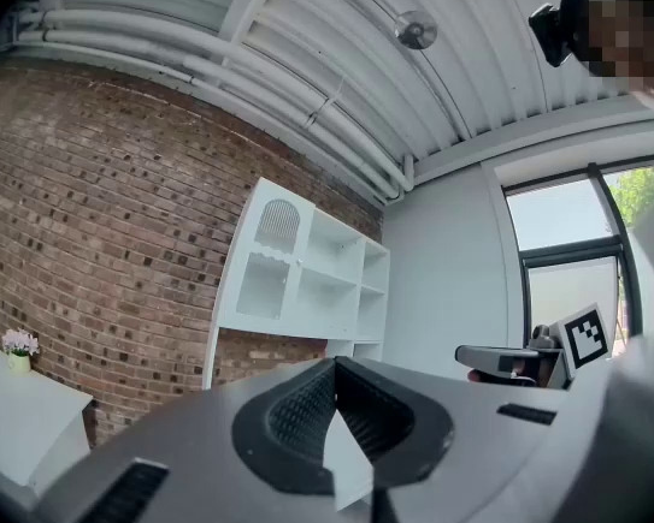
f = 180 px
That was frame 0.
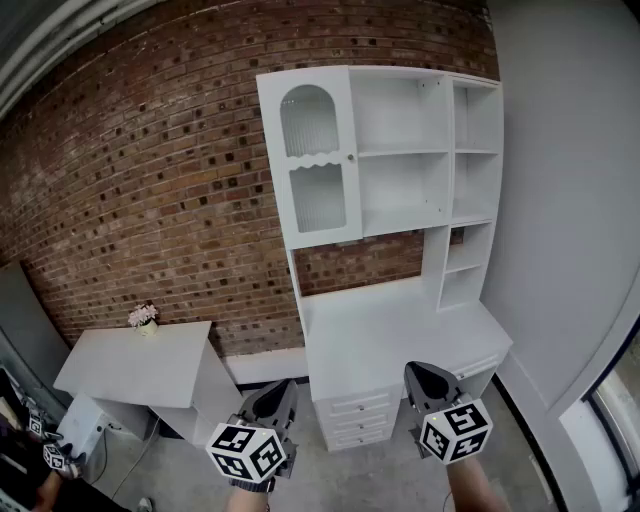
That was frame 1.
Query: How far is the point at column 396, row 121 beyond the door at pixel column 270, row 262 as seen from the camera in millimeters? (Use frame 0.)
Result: The depth of the point at column 396, row 121 minus the depth of the door at pixel column 270, row 262 comes out to 486 millimeters.
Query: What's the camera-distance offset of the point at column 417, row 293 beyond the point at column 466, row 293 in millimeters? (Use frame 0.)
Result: The depth of the point at column 417, row 293 exceeds that of the point at column 466, row 293 by 275 millimeters.
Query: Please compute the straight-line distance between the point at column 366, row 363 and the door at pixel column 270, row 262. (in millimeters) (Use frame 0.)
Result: The 3D distance between the point at column 366, row 363 and the door at pixel column 270, row 262 comes to 710 millimeters.
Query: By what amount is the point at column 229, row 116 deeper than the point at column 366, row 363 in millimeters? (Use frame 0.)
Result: Taking the point at column 366, row 363 as the reference, the point at column 229, row 116 is farther away by 891 millimeters.
